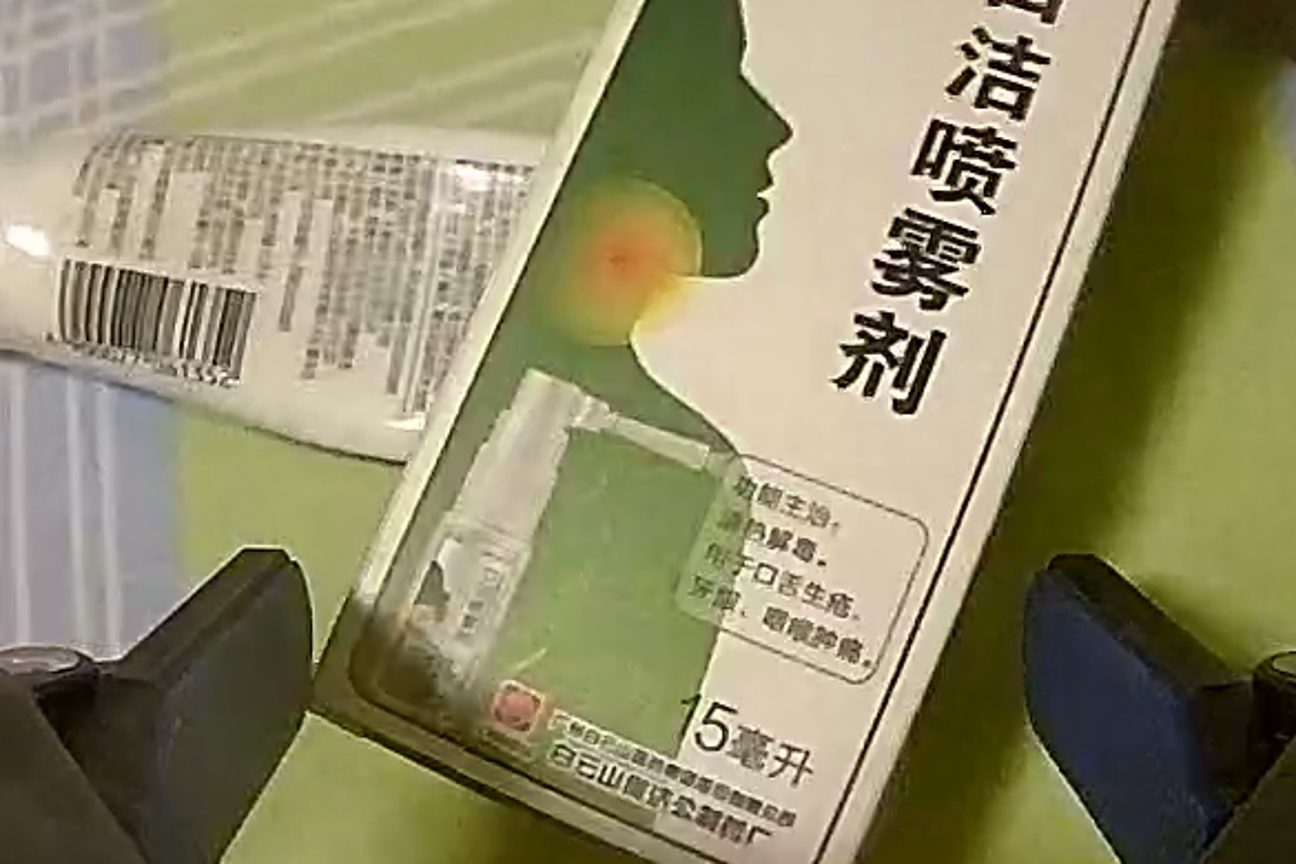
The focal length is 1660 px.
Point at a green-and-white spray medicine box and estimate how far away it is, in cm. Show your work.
Location: (698, 501)
Edge pixels: (537, 195), (1030, 411)
Span in pixels = sqrt((1030 - 537)^2 + (411 - 195)^2) = 538 px
Real span: about 5.3 cm
Depth = focal length * real span / span in pixels = 1660 * 5.3 / 538 = 16.4 cm
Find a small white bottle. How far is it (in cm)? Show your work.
Location: (293, 282)
Edge pixels: (192, 404), (209, 134)
Span in pixels = sqrt((209 - 192)^2 + (404 - 134)^2) = 271 px
Real span: about 3.4 cm
Depth = focal length * real span / span in pixels = 1660 * 3.4 / 271 = 20.8 cm
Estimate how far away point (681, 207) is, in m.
0.163
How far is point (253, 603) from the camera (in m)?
0.123
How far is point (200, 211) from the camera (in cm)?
20.1
